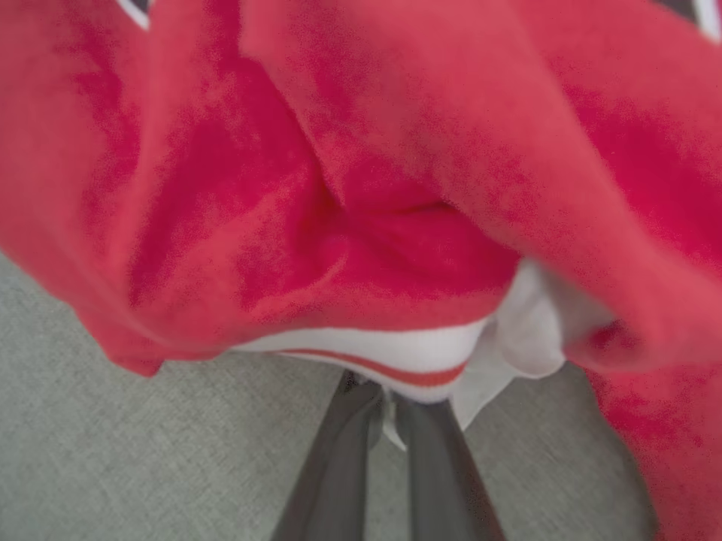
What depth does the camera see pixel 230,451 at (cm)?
around 10.8 cm
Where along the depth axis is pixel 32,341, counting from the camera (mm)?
around 118 mm
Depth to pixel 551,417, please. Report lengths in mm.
around 100 mm
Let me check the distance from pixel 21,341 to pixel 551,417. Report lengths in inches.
around 6.3 in
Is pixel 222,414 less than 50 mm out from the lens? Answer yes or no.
no
